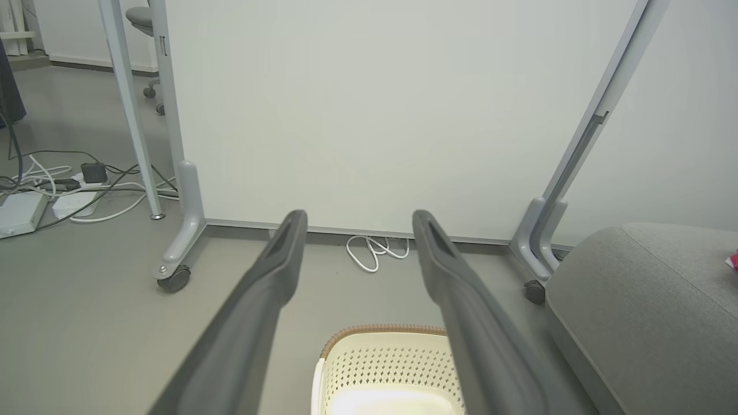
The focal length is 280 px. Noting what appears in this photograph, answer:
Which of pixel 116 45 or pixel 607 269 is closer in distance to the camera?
pixel 607 269

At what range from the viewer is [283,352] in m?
0.550

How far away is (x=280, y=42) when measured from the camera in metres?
0.555

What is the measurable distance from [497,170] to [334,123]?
44.4 centimetres

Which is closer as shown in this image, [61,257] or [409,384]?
[409,384]

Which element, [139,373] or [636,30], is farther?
[636,30]

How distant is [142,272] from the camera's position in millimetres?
658

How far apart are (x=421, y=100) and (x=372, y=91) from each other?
11.2 centimetres

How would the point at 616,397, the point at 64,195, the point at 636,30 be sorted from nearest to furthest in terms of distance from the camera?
the point at 616,397, the point at 636,30, the point at 64,195

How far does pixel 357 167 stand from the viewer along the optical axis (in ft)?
2.322

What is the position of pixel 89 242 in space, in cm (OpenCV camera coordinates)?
(-72.9, 11.7, 70.2)

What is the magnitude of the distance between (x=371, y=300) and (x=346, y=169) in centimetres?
33.3

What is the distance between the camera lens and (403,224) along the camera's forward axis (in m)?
0.808

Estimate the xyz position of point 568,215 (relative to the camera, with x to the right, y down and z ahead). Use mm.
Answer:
(613, 54, 853)

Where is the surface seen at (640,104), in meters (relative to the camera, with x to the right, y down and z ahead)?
(0.684, -0.236, 0.680)

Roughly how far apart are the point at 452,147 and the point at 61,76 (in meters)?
2.644

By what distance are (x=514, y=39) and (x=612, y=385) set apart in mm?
676

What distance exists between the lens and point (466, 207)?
800 millimetres

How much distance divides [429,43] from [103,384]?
0.870 metres

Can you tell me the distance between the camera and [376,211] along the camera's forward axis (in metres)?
0.779

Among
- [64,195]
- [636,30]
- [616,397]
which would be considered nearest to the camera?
[616,397]

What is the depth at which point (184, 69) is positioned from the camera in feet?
1.848

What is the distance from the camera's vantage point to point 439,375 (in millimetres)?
508
